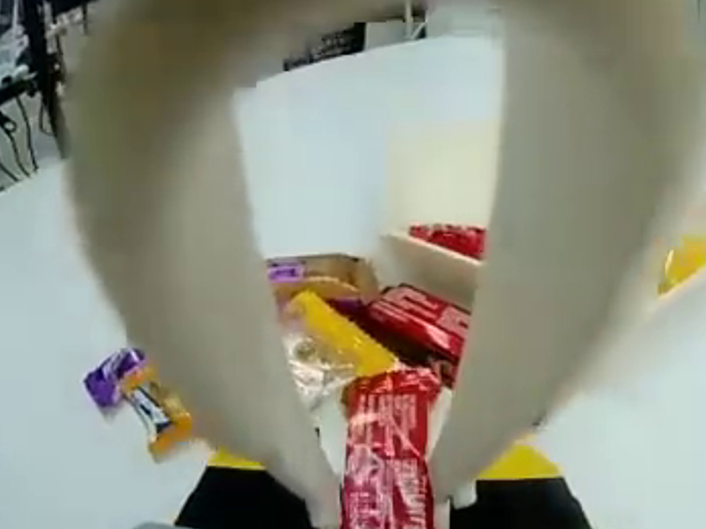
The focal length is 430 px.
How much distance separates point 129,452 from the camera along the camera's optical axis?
145mm

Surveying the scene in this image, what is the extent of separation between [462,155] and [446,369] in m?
0.194

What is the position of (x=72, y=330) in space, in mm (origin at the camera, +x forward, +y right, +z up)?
(202, -158, -40)

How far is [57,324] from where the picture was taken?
206 mm

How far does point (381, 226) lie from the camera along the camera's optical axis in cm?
25.9

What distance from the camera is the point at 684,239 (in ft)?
0.613

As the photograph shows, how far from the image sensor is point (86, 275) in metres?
0.242

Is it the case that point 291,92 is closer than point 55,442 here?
No

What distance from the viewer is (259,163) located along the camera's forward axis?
35.1 cm

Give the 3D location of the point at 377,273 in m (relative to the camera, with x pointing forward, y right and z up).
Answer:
(0.225, 0.013, -0.005)

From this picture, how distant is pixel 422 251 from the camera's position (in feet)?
0.601

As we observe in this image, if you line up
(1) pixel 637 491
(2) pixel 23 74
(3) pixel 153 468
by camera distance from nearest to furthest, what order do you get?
1. (1) pixel 637 491
2. (3) pixel 153 468
3. (2) pixel 23 74

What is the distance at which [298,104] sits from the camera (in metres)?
0.486

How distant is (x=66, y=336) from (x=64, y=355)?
1.5 centimetres

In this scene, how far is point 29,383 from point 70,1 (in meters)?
2.975

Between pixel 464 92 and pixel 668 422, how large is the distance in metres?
0.456

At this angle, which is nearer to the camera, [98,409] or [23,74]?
[98,409]

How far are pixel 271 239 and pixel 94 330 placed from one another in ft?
0.392

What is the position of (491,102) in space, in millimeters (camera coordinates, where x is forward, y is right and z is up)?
(452, 159, 186)

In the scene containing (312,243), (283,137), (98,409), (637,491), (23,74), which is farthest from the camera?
(23,74)

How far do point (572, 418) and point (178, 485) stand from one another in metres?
0.151

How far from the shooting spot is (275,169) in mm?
337
